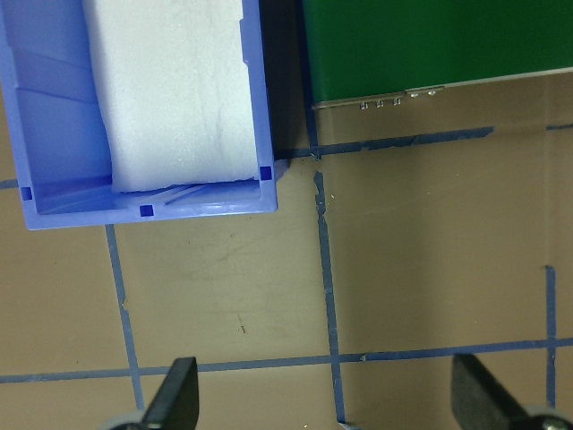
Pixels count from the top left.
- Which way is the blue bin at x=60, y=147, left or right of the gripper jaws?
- Confirmed: left.
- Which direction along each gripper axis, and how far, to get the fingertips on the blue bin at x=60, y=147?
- The gripper should go 21.2 cm left, 9.4 cm up and 21.0 cm forward.
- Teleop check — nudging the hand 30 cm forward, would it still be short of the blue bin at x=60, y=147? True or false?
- False.
